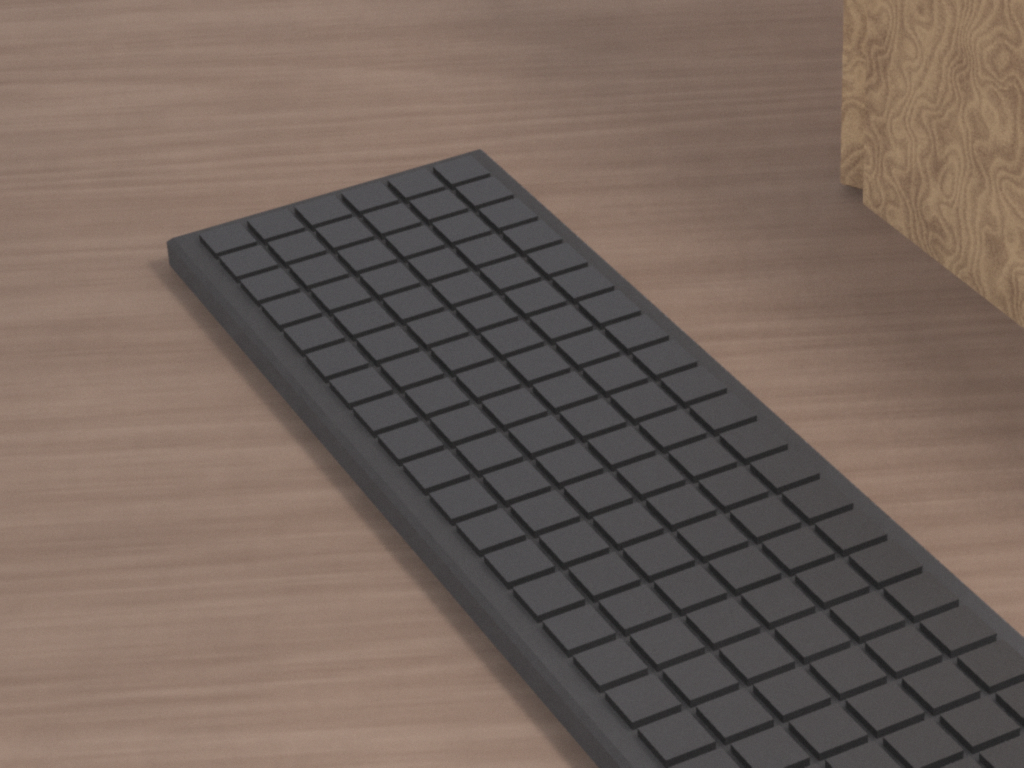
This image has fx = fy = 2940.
(1) How far does the keyboard at x=605, y=487 lie from the point of view of this shot?
[A] 92.6 cm [B] 141.4 cm
Solution: A
(2) How far would I have to move to get from point x=78, y=387 to the keyboard at x=605, y=487 in a straight line?
[A] 10.0 cm [B] 4.9 cm [C] 20.5 cm [D] 41.9 cm
Solution: C
(3) Find out if point x=329, y=149 is farther than 50 cm from the camera
[A] Yes [B] No
Solution: A
(4) Looking at this photo, what's the depth of point x=78, y=387?
[A] 101.9 cm [B] 354.1 cm [C] 54.7 cm [D] 190.0 cm
Solution: A
(5) Would point x=655, y=642 be farther from the viewpoint than point x=552, y=317?
[A] No [B] Yes
Solution: A
